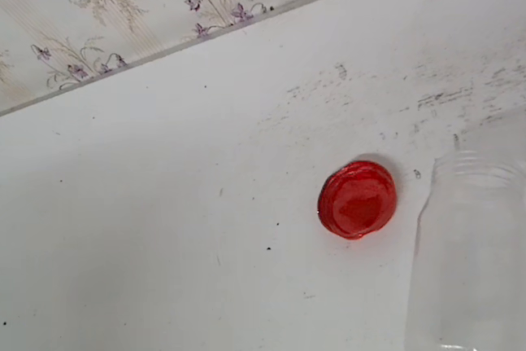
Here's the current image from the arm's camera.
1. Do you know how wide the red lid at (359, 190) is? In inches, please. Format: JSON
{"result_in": 2.6}
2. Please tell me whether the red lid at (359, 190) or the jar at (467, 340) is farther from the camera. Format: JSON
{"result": "red lid"}
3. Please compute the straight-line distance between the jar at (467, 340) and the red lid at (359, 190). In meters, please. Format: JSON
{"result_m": 0.136}
